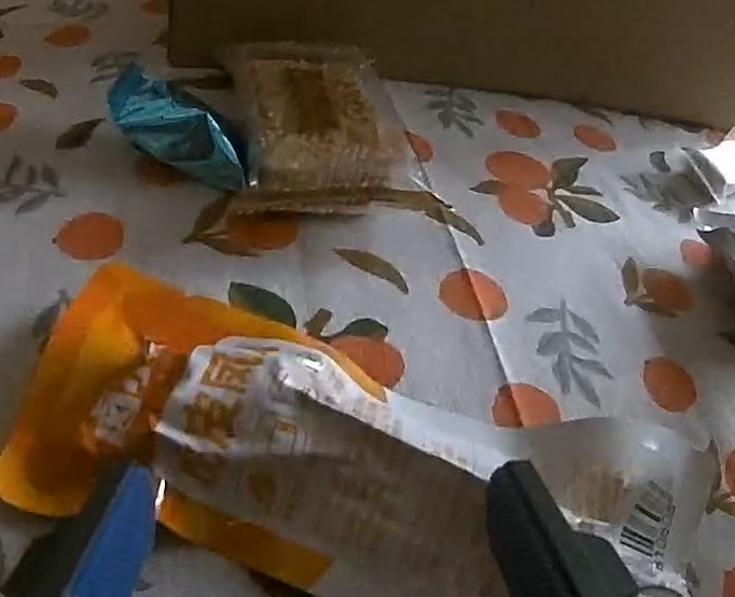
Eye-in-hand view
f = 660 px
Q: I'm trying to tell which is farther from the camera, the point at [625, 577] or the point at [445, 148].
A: The point at [445, 148].
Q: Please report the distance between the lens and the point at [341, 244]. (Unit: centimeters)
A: Roughly 20.0 cm.
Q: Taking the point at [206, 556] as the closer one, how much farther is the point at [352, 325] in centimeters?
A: Roughly 5.1 cm.
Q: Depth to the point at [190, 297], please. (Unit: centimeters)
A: Roughly 16.2 cm.
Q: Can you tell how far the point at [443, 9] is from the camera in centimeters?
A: Roughly 25.1 cm.
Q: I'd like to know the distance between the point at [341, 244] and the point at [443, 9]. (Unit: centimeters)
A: Roughly 12.0 cm.
